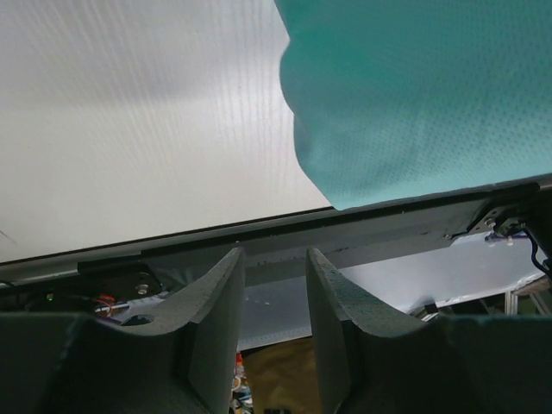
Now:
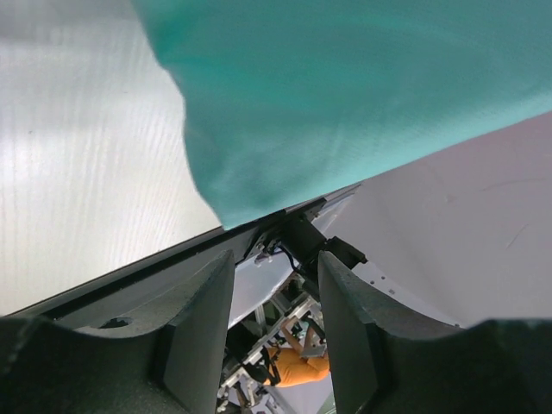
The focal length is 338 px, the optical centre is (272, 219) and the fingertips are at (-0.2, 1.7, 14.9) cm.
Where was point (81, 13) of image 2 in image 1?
out of view
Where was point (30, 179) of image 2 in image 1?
[243, 124]
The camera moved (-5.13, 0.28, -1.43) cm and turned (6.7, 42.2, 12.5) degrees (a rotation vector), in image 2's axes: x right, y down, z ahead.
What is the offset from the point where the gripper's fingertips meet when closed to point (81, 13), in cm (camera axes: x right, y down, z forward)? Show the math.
In image 1: out of view, so can't triangulate
Estimated depth ≈ 13.0 cm
Right of the camera ≈ -7.4 cm
Down from the camera ≈ -8.1 cm
Offset = (right, down, depth) − fingertips = (-7.4, -8.1, 13.0) − (-0.2, 1.7, 14.9) = (-7.2, -9.8, -1.9) cm
Between the fingers? no
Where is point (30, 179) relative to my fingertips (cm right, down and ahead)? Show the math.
In image 1: (243, 124)
Lens distortion: small
Without the rotation = (243, 124) rotated by (-6.7, -42.2, -12.5) degrees = (-113, 181)
Disparity in x = -113 − 30 = -143 px
Pixels from centre = -113 − 272 = -385 px
Depth = (focal length × move right − pixels from centre × move ahead) / disparity = (338 × (-5.13) − (-385) × (-1.43)) / (-143) = (-1733.94 − 550.55) / (-143) = -2284.49 / (-143) = 16.0 cm
Right of the camera = (x − centre x) × depth / focal length = (30 − 272) × 16.0 / 338 = -11.5 cm
Down from the camera = (y − centre y) × depth / focal length = (179 − 219) × 16.0 / 338 = -1.9 cm
Offset = (right, down, depth) − fingertips = (-11.5, -1.9, 16.0) − (-0.2, 1.7, 14.9) = (-11.3, -3.6, 1.1) cm
Between the fingers? no
